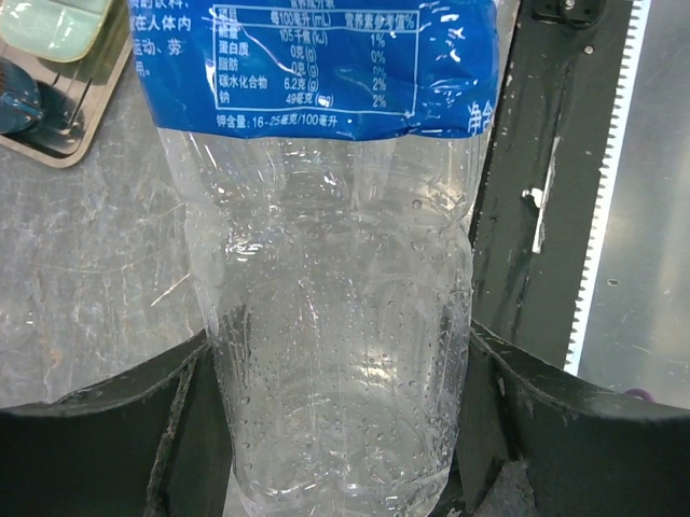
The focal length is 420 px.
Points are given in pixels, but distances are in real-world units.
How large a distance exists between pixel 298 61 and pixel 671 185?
499mm

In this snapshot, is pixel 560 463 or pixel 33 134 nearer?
pixel 560 463

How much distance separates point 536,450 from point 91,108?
1.977ft

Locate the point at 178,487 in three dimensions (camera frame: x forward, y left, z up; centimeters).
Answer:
(8.3, 3.4, -4.5)

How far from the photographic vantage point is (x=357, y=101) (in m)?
0.07

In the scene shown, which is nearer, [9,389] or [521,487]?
[521,487]

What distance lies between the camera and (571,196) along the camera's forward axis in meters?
0.44

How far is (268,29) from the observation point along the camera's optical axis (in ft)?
0.22

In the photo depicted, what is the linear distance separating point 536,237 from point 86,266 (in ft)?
1.69

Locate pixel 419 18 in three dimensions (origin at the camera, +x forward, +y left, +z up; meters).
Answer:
(0.064, -0.011, 0.037)

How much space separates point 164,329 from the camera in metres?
0.49

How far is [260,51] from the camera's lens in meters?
0.07

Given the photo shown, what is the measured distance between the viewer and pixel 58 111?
1.696 ft

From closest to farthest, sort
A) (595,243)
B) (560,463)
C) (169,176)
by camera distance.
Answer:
(560,463) < (595,243) < (169,176)

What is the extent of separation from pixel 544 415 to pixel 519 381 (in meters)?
0.01

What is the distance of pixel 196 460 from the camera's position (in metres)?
0.09

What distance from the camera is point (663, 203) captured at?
0.43 metres

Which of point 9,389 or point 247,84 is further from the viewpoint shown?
point 9,389

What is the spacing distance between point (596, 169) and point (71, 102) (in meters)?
0.62

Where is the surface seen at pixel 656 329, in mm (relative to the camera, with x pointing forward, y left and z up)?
(424, -309, -70)

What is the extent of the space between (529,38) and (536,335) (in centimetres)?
32.3

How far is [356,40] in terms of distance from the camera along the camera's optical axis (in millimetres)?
66

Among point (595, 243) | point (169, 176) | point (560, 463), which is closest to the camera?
point (560, 463)
